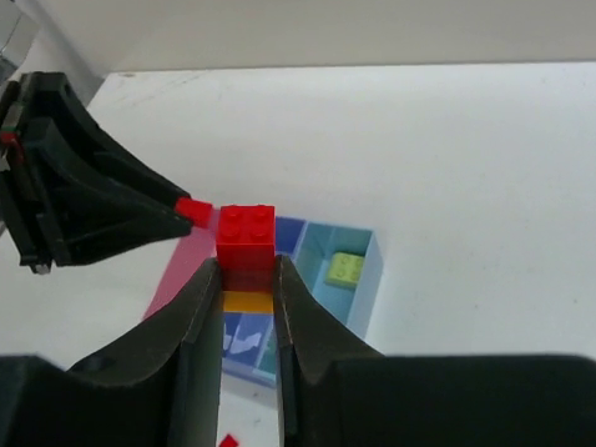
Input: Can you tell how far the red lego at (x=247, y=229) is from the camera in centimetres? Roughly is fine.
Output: 14 cm
